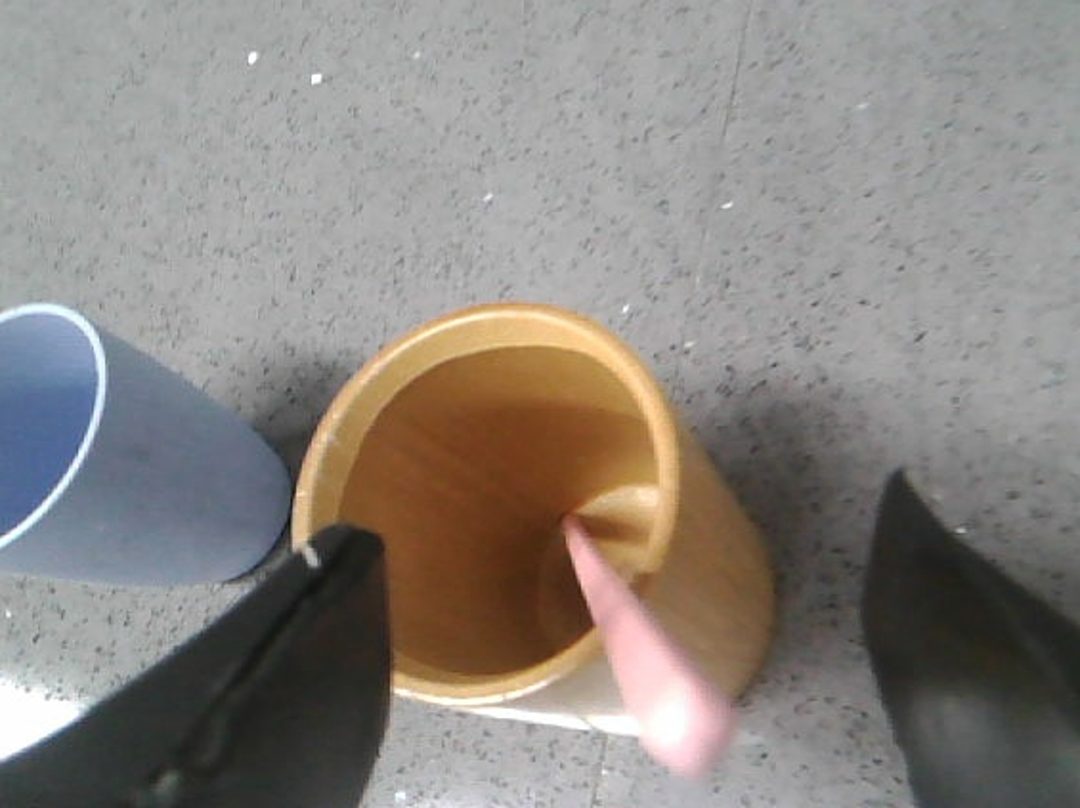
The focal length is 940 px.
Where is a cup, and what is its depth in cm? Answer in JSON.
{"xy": [134, 482], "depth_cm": 27.0}
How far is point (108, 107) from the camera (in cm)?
49.5
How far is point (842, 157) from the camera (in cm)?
34.6
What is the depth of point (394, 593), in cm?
21.0
